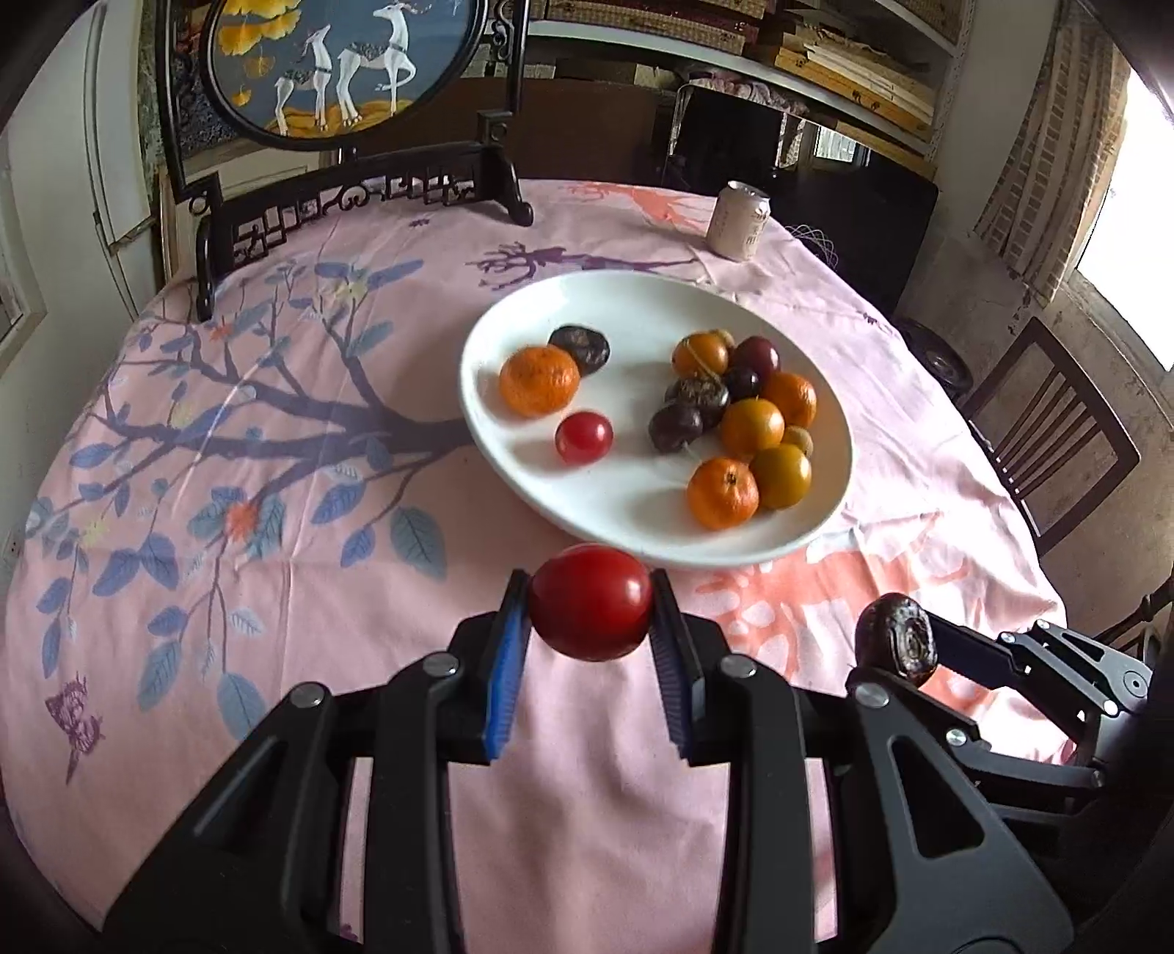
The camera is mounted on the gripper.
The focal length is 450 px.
Q: Which horizontal direction in the image must a gripper holding the dark wrinkled fruit located at (894, 637) go to deliver it to the red tomato located at (588, 594), left or right?
A: left
Q: If the dark wrinkled fruit located at (894, 637) and the red tomato located at (588, 594) were accidentally swapped, on which side of the dark wrinkled fruit located at (894, 637) would the red tomato located at (588, 594) then be, right or left?
A: right
Q: Is the dark carved stand located at (238, 230)'s pixel x-coordinate less than half the image width?
A: yes
